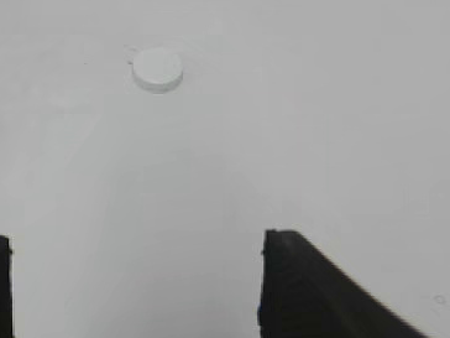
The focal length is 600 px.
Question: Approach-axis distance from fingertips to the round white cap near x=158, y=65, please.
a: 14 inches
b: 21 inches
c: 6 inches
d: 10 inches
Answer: a

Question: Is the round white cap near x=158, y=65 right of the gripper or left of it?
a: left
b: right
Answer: b

